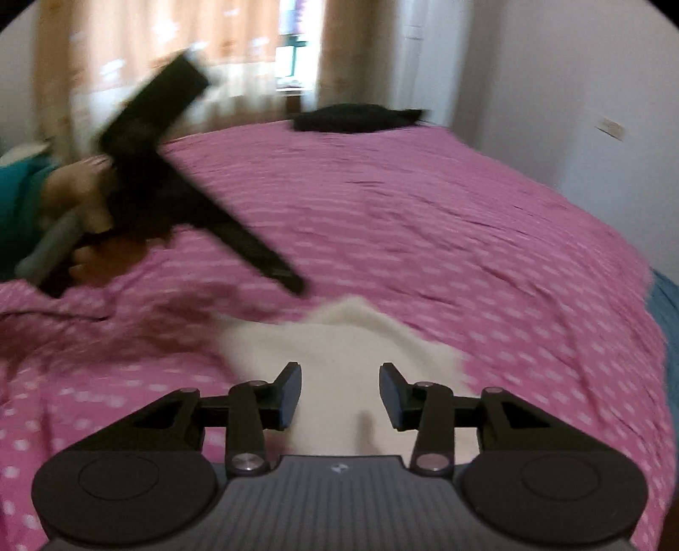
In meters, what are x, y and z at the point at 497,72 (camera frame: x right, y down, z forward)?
(1.085, -1.510, 1.566)

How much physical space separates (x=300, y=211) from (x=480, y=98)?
2.002m

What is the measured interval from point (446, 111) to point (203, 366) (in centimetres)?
198.1

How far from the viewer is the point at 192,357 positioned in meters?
0.238

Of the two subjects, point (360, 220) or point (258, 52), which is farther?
point (258, 52)

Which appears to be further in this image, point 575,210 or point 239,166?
point 575,210

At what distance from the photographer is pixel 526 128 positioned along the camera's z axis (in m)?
1.607

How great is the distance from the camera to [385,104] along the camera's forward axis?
1968 mm

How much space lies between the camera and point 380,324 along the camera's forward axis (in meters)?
0.274

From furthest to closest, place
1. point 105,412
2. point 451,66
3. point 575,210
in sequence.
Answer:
point 451,66, point 575,210, point 105,412

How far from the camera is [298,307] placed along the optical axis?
0.329 m

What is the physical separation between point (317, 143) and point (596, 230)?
80.5cm

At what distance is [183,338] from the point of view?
10.72 inches

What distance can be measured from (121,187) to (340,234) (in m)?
0.281

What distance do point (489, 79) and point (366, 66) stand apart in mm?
902

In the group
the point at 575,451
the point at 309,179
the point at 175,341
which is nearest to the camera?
the point at 575,451

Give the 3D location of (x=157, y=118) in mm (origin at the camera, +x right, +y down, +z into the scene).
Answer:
(-98, -94, 131)

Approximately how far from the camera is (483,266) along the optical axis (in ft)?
1.127

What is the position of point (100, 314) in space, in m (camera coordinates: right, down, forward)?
(-0.294, 0.027, 0.307)

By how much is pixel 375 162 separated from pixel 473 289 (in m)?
0.422

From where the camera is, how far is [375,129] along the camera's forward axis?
1.097 meters

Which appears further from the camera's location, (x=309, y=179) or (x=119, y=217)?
(x=309, y=179)

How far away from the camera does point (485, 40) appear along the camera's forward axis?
1338mm
